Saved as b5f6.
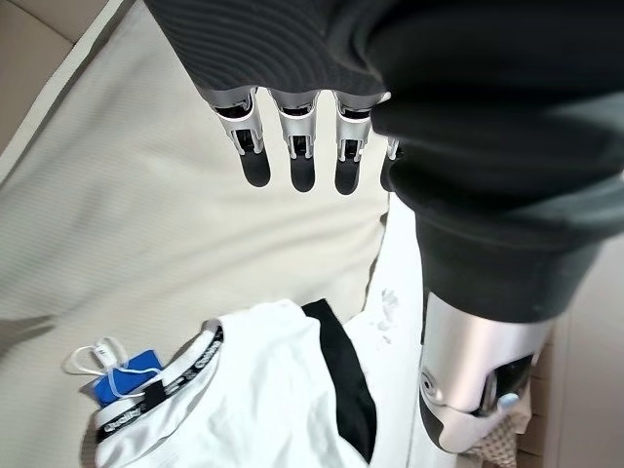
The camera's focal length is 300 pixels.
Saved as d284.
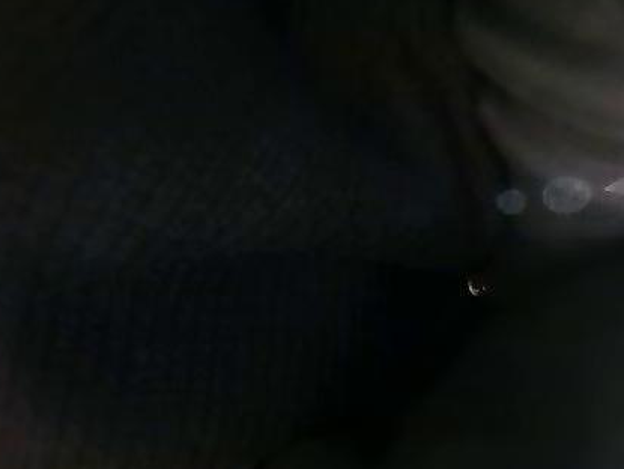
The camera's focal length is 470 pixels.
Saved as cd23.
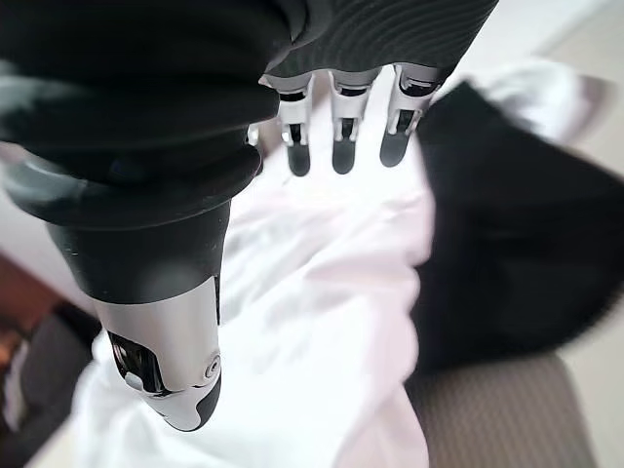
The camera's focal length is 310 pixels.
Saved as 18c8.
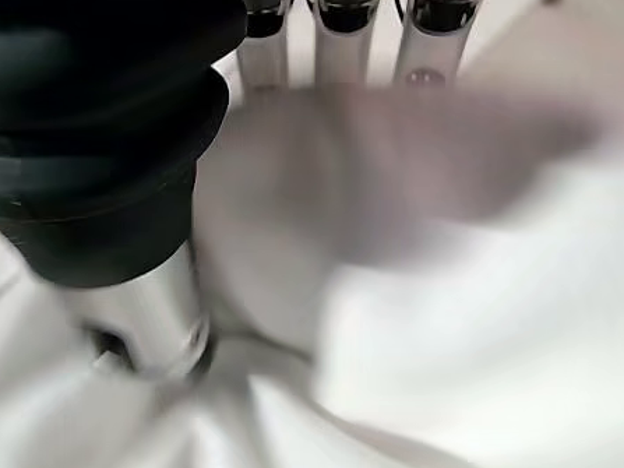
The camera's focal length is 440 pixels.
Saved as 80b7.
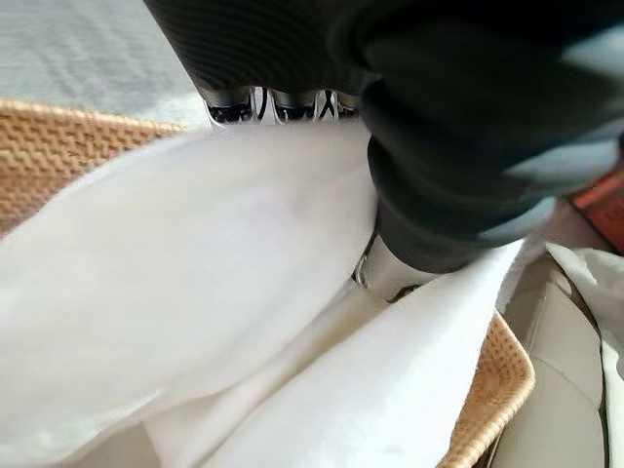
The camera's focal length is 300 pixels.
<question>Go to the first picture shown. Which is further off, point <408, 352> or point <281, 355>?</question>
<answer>point <408, 352></answer>
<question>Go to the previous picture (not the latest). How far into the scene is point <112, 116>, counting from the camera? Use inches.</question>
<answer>roughly 2.8 inches</answer>
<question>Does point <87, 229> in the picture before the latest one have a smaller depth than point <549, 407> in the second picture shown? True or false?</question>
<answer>false</answer>
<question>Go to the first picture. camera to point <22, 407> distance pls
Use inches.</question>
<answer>roughly 9.4 inches</answer>
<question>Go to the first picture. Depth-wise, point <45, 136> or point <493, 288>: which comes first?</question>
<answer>point <493, 288></answer>
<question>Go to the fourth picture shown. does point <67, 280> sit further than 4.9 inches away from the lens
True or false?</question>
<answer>false</answer>
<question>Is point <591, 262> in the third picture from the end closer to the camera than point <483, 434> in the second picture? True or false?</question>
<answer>false</answer>
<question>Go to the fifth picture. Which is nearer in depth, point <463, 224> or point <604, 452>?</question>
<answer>point <463, 224></answer>
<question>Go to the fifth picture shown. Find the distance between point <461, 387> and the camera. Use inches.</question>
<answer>roughly 3.2 inches</answer>
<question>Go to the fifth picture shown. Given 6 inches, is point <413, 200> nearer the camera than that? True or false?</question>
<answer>true</answer>
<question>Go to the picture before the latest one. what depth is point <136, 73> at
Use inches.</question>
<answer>roughly 2.6 inches</answer>
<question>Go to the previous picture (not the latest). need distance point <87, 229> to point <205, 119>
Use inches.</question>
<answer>roughly 1.6 inches</answer>
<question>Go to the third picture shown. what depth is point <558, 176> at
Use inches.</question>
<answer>roughly 7.9 inches</answer>
